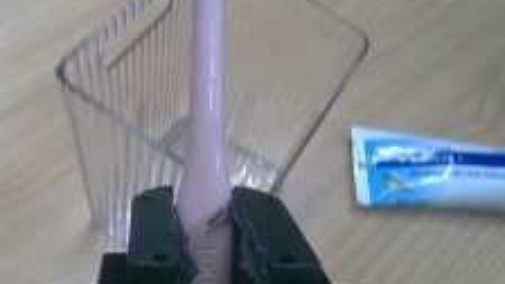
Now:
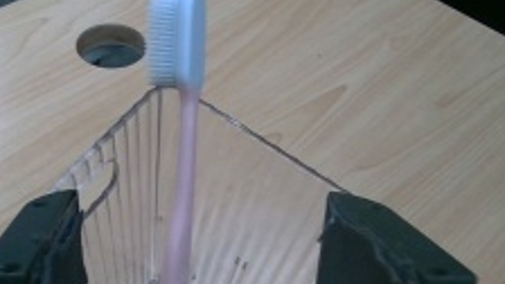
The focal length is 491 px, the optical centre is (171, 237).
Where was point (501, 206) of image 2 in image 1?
[452, 74]
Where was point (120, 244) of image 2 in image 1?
[166, 68]
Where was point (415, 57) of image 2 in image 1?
out of view
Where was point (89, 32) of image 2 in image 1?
out of view
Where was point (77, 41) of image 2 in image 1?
out of view
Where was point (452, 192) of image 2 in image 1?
[414, 63]
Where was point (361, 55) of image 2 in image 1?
out of view
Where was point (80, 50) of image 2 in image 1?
out of view
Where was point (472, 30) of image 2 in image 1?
out of view
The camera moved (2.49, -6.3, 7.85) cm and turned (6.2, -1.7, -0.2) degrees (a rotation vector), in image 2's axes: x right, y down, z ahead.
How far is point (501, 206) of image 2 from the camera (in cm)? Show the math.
Same point in image 1: (452, 74)
Lens distortion: small
Without the rotation = (452, 74) rotated by (-6.2, 1.7, 0.2) degrees = (463, 130)
Parallax in y = 130 - 206 = -76 px
Pixels from centre = 130 - 237 = -107 px
Depth = (focal length × move down - pixels from centre × move ahead) / parallax = (491 × (-6.3) - (-107) × 7.85) / (-76) = (-3093.3 - (-839.95)) / (-76) = -2253.35 / (-76) = 29.6 cm
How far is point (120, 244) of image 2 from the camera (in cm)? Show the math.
Same point in image 1: (166, 68)
Lens distortion: small
Without the rotation = (166, 68) rotated by (-6.2, 1.7, 0.2) degrees = (181, 126)
Parallax in y = 126 - 244 = -118 px
Pixels from centre = 126 - 237 = -111 px
Depth = (focal length × move down - pixels from centre × move ahead) / parallax = (491 × (-6.3) - (-111) × 7.85) / (-118) = (-3093.3 - (-871.35)) / (-118) = -2221.95 / (-118) = 18.8 cm
